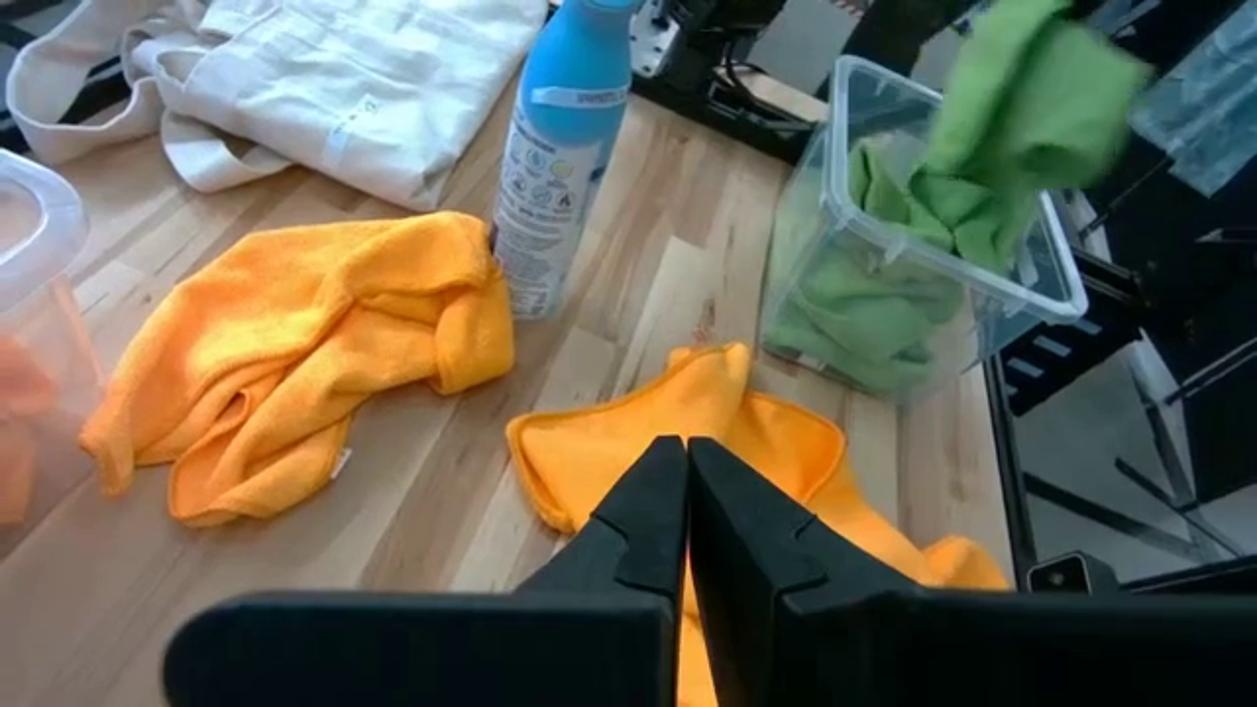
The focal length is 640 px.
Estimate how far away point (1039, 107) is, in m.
0.369
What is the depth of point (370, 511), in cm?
33.9
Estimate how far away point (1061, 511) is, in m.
1.831
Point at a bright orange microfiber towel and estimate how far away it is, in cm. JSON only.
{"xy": [342, 311], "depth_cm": 36.6}
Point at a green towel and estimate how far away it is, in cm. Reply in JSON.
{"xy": [1028, 136], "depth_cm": 37.3}
